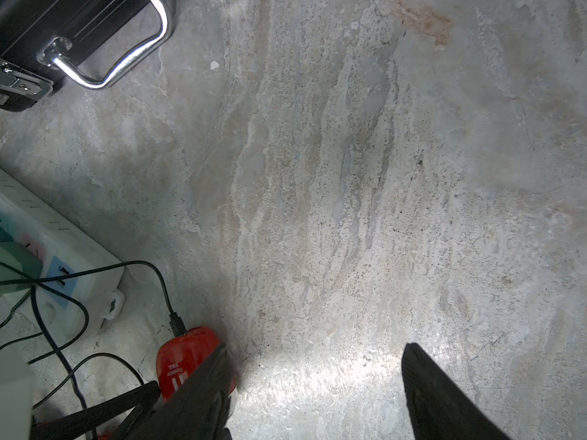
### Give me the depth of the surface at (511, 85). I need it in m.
0.16 meters

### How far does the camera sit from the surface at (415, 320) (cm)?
18 centimeters

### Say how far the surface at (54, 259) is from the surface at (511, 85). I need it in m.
0.40 meters

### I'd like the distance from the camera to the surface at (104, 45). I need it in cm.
26 centimeters

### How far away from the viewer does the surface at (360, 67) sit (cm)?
19 centimeters

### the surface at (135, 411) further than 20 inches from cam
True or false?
false

